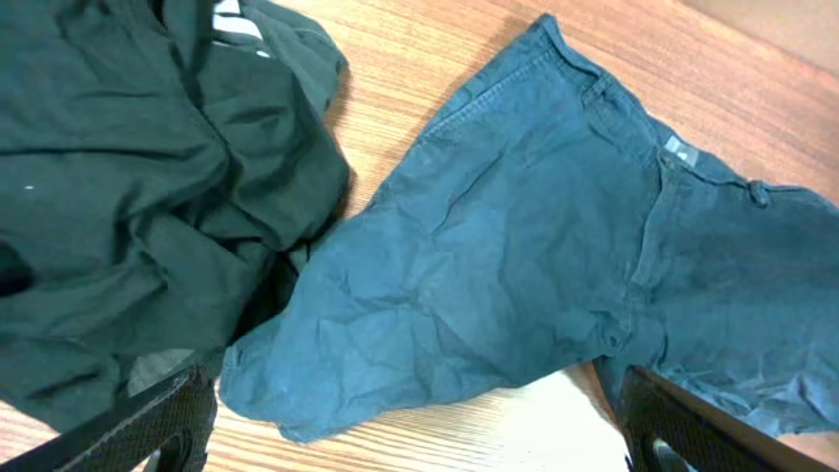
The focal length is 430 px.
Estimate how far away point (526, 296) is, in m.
0.355
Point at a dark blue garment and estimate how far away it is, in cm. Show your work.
Location: (560, 241)
Opposite edges: (525, 32), (531, 381)
Span in the image = sqrt((531 - 525)**2 + (381 - 32)**2) = 349 px
True span ~ 31.9 cm
Depth = focal length * true span / span in the image = 430 * 31.9 / 349 = 39.3 cm
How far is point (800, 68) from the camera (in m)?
0.516
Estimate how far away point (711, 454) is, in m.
0.066
